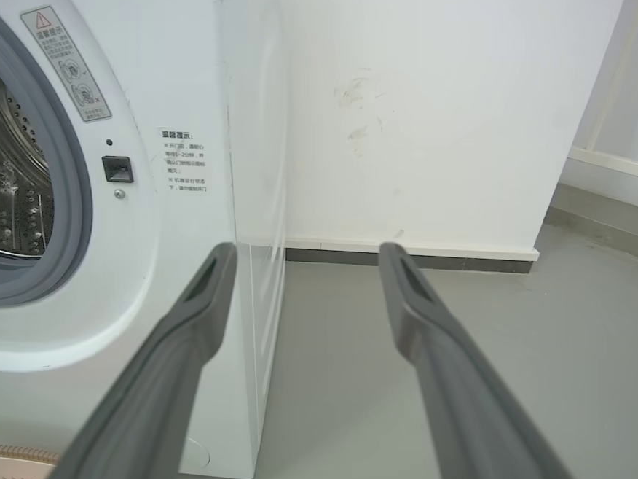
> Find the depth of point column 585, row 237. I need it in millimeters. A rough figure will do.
1244
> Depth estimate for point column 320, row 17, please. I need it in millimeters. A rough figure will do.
755
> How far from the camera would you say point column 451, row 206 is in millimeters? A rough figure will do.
960
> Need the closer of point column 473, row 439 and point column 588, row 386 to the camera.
point column 473, row 439
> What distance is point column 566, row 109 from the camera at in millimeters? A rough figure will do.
843
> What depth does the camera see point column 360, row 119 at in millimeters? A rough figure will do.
858
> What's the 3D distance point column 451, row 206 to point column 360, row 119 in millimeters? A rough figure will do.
338
